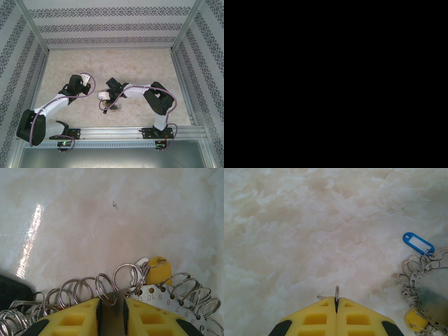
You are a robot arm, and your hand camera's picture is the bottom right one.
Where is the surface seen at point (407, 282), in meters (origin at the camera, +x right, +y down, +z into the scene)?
(0.098, 0.042, 0.198)

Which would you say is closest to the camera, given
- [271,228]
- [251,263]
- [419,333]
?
[419,333]

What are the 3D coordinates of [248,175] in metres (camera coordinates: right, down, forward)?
(-0.181, -0.158, 0.295)

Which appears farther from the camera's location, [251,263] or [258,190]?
[258,190]

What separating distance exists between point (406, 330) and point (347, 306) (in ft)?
0.46

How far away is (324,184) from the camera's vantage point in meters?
0.28

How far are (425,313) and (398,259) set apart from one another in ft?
0.25

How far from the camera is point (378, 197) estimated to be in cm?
26.1

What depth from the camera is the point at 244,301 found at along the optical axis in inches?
7.62

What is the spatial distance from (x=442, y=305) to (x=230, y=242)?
0.32m

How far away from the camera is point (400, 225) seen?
236 mm

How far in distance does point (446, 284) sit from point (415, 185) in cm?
18.5

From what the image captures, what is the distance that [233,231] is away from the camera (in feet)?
0.79

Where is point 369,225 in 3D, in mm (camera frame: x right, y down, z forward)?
(55, -44, 238)

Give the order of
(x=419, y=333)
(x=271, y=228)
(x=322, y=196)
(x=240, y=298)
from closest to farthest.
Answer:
(x=419, y=333) → (x=240, y=298) → (x=271, y=228) → (x=322, y=196)

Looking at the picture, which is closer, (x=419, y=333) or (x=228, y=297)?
(x=419, y=333)

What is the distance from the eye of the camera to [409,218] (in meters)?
0.24

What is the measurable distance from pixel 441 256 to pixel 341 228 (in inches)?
6.09

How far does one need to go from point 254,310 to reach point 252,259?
76 millimetres

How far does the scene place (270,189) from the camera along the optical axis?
0.910 feet

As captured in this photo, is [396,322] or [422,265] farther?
[422,265]

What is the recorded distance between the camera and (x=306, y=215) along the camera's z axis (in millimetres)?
249

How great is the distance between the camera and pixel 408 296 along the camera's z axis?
19.0cm
